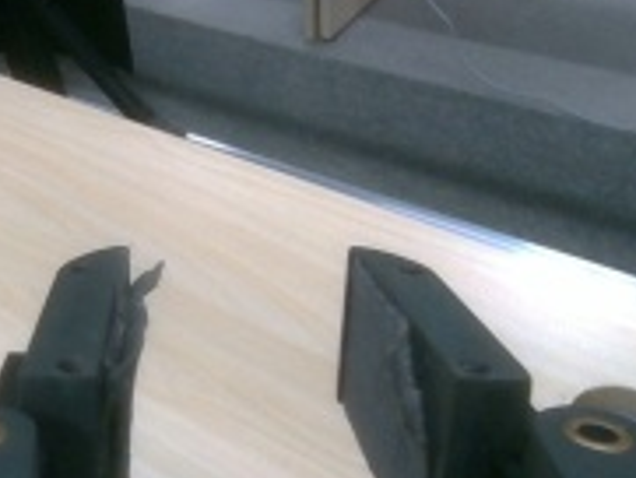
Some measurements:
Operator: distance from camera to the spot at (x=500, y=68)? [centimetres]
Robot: About 168.3 cm.
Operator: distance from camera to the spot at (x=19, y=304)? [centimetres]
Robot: About 43.4 cm.
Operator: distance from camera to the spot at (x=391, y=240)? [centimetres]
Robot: About 47.2 cm.
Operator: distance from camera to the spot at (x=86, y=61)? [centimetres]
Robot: About 145.1 cm.
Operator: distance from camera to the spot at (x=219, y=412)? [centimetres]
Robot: About 38.3 cm.
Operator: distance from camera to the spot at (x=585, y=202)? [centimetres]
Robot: About 140.4 cm.
